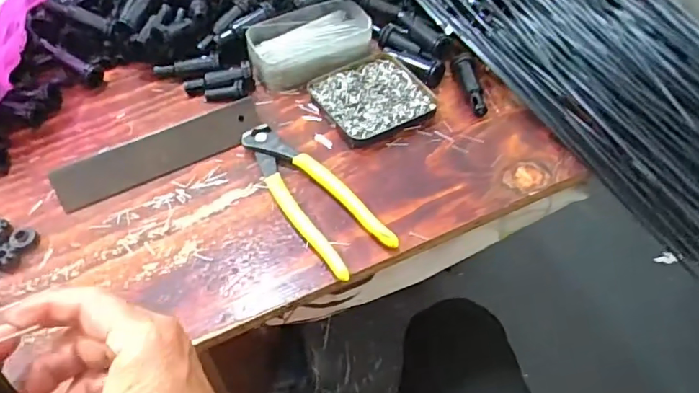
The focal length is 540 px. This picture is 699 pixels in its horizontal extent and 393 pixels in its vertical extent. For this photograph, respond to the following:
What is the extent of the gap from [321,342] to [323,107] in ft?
2.33

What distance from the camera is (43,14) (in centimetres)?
52.7

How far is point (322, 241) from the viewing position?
15.94 inches

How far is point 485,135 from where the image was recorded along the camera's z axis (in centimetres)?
48.4

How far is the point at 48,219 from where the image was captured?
43.4 centimetres

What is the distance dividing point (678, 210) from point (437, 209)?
0.588 ft

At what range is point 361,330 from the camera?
1120 mm

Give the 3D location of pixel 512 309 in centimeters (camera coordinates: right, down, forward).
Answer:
(41.9, 29.0, 138.6)

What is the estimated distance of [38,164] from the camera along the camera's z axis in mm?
471

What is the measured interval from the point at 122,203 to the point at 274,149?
0.13m

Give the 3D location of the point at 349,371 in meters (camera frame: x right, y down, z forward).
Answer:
(0.001, 0.343, 1.064)

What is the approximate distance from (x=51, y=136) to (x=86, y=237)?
0.421 feet

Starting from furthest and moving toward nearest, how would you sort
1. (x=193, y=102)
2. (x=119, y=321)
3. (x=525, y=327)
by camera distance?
(x=525, y=327), (x=193, y=102), (x=119, y=321)

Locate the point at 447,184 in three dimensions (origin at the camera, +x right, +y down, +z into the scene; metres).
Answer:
(0.082, -0.010, 0.454)

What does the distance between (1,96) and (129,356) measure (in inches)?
14.19

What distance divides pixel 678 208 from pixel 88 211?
0.46 metres

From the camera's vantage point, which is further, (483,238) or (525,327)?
(525,327)

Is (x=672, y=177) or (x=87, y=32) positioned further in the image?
(x=87, y=32)

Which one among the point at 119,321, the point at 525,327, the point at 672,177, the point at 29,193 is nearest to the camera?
the point at 119,321

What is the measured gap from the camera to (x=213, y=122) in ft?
1.56

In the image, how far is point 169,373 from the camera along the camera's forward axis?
0.24 metres

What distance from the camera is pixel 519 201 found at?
0.45 m

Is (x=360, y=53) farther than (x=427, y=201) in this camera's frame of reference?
Yes
